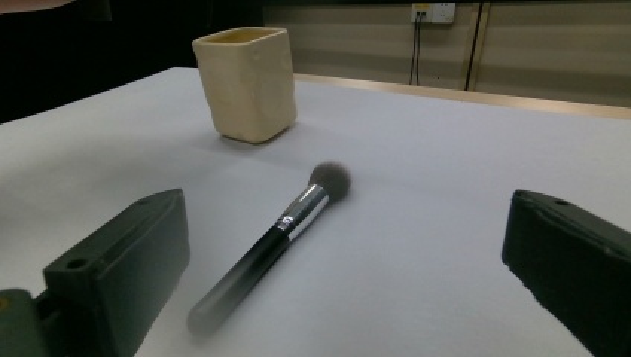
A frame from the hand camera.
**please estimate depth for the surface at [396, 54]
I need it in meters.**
1.494 m or so.

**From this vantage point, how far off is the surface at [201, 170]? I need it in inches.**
12.9 in, roughly.

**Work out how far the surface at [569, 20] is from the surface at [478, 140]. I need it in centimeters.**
I'd say 123.6 cm.

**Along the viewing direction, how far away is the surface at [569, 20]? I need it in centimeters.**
Approximately 115.9 cm.

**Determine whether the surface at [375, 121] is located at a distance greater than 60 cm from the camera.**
no

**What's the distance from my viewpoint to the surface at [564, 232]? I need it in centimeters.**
About 6.8 cm from the camera.

